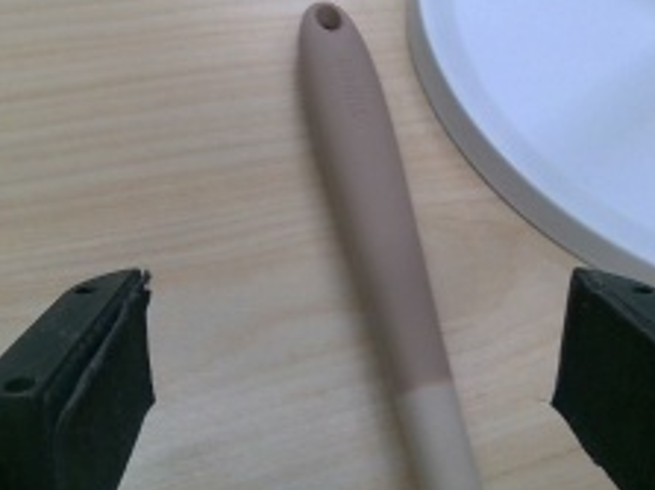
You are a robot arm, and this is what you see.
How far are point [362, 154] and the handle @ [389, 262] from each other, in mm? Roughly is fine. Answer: 35
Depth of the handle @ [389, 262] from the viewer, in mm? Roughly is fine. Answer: 173
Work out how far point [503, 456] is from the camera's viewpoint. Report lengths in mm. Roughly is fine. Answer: 162
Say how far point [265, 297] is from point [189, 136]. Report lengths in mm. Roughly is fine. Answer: 59
